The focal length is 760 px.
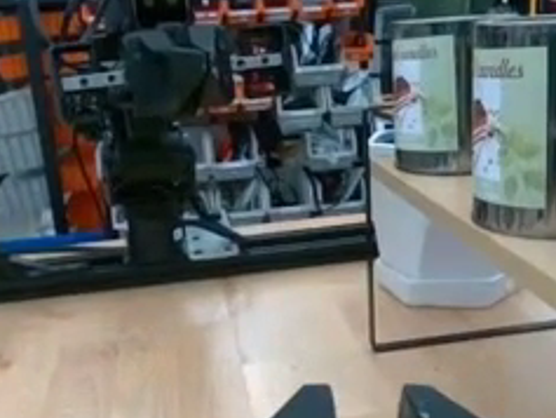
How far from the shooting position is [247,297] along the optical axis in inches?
27.87

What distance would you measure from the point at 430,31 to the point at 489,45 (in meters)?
0.125

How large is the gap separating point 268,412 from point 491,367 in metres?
0.163

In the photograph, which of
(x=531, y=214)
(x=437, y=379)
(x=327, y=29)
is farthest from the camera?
(x=327, y=29)

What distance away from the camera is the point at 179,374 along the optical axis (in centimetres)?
55.9

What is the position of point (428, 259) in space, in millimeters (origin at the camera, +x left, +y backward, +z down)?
(-125, -631, 43)

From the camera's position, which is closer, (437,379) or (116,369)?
(437,379)

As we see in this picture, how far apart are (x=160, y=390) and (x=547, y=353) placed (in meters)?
0.280

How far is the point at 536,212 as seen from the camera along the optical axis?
12.74 inches

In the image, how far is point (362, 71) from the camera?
2.433 m

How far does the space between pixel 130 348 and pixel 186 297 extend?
119 millimetres

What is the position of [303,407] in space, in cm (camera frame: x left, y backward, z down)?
(-0.3, -9.4, 2.5)

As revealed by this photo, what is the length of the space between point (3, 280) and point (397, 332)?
0.399 metres

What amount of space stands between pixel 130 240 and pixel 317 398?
2.245 ft

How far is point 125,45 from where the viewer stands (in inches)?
22.12

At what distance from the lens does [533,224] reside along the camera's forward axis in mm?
325

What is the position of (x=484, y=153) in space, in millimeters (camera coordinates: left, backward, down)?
(-91, -340, -24)

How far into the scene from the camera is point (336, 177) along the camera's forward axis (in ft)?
8.138

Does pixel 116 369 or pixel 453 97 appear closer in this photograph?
pixel 453 97

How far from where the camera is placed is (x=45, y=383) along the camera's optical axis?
22.00 inches

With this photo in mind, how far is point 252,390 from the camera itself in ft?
1.719

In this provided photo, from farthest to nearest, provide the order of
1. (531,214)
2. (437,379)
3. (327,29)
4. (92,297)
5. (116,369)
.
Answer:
1. (327,29)
2. (92,297)
3. (116,369)
4. (437,379)
5. (531,214)

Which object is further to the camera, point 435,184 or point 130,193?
point 130,193
